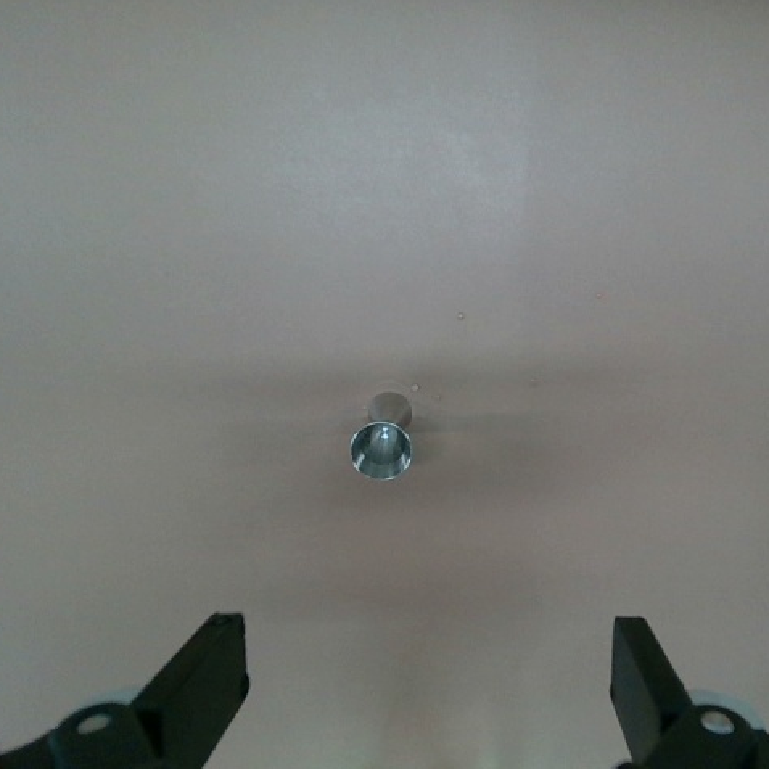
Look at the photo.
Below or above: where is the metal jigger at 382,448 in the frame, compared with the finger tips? The metal jigger at 382,448 appears above the finger tips in the frame.
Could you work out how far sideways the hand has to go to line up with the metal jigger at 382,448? It comes to 6.3 centimeters left.
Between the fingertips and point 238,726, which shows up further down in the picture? Point 238,726 is further down in the picture.
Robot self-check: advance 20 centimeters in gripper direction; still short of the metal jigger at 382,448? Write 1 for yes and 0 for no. 1
